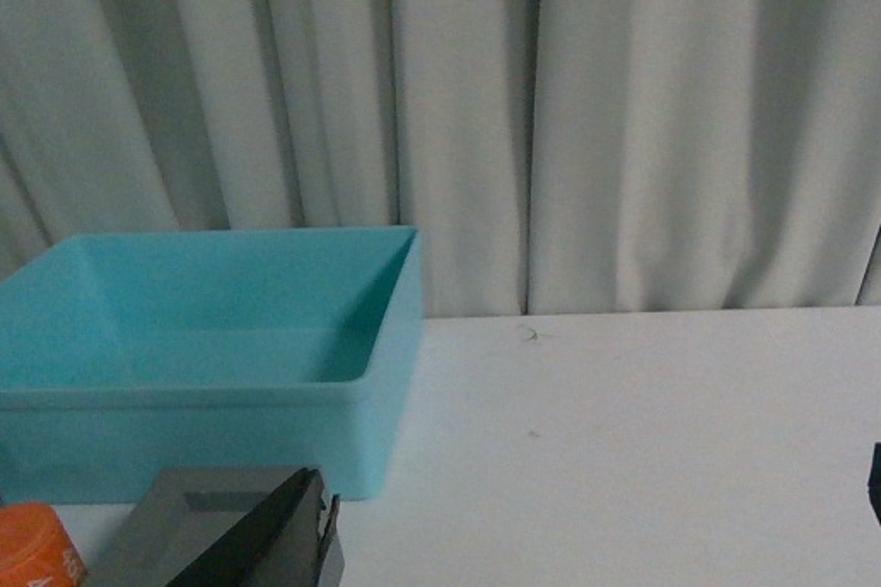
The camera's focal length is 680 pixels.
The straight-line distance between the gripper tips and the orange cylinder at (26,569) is 34.3 centimetres.
